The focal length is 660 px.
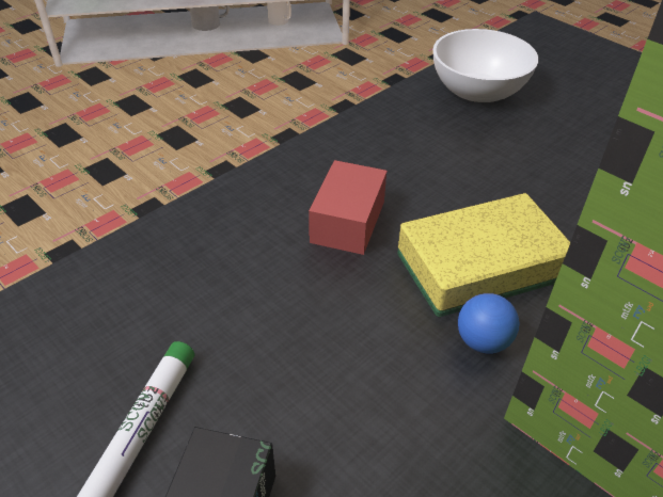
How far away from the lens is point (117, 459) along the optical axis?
0.37 meters

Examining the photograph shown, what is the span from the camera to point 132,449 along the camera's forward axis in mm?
375

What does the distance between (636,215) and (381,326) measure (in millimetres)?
220

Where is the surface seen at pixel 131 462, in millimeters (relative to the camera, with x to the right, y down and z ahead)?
(-115, 123, 374)

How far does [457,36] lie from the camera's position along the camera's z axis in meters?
0.69

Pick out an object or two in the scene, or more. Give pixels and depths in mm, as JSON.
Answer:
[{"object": "marker", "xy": [129, 438], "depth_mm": 376}, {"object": "ball", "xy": [488, 323], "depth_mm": 417}, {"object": "sponge", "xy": [482, 252], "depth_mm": 468}, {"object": "block", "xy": [347, 207], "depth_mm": 499}]

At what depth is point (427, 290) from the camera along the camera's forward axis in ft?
1.54

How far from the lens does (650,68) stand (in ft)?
0.78

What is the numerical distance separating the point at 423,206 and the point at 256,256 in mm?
148

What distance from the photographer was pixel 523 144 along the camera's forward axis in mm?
618

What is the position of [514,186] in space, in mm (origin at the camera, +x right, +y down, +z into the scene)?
(159, -54, 573)

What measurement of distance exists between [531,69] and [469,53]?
0.289ft

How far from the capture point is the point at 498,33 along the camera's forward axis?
690 mm

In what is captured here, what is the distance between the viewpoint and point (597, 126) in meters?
0.64

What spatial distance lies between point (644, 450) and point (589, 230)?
129 mm
